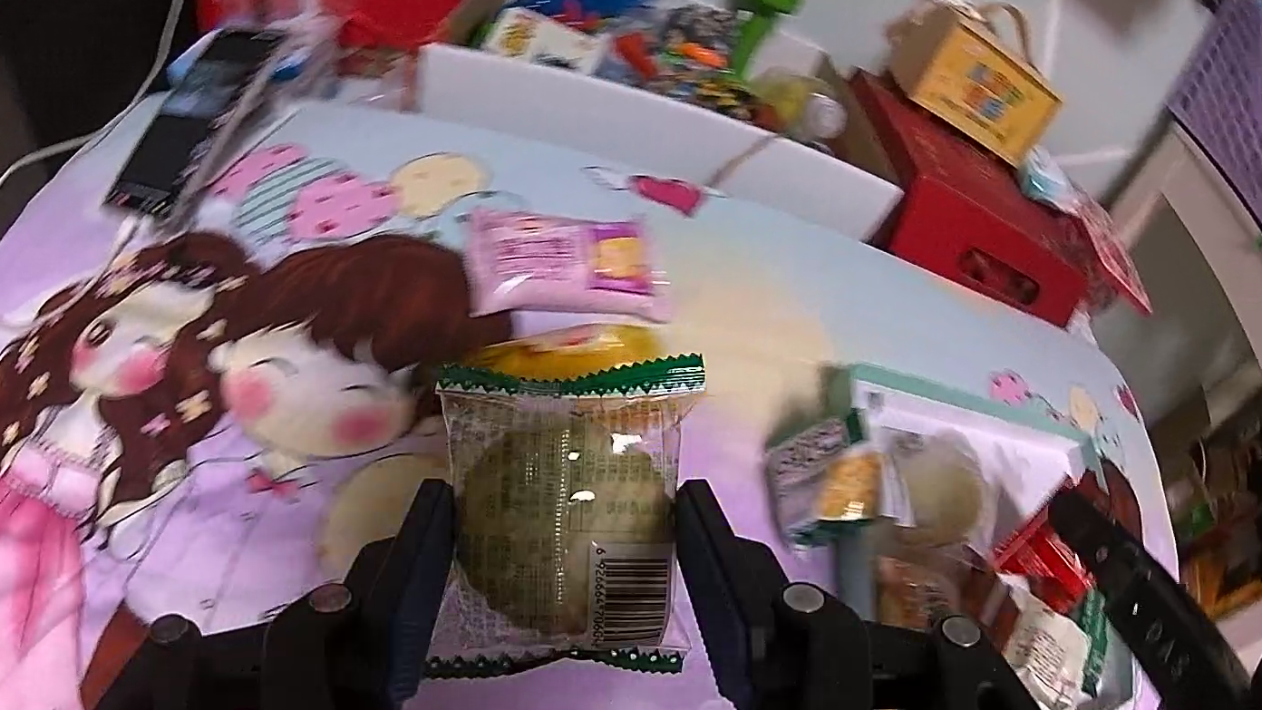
**Question:** Which half of the photo, right or left, would you crop off to get rid of the phone?
**Answer:** left

**Question:** Listing the pink packet at (524, 262) and the phone by position from left to right, someone accidentally reversed the order. Which ended up first, the phone or the pink packet at (524, 262)?
**Answer:** the pink packet

**Question:** If someone viewed this photo upside down, would the phone look higher than the pink packet at (524, 262) to them?
**Answer:** no

